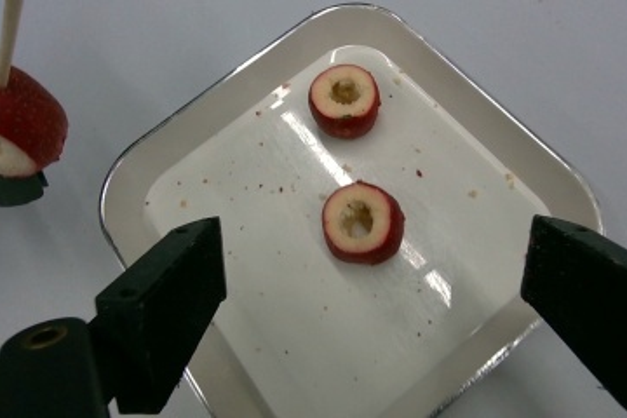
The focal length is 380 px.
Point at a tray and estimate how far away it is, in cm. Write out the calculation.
Location: (340, 340)
Edge pixels: (233, 74), (464, 389)
Size in the image = √((464 - 233)² + (389 - 74)²) = 391 px
Real size ≈ 15.0 cm
Depth = focal length · real size / size in the image = 380 · 15.0 / 391 = 14.6 cm
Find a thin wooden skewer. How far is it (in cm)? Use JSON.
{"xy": [2, 68], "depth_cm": 9.2}
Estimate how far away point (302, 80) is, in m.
0.177
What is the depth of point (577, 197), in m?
0.133
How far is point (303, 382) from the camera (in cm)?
13.8
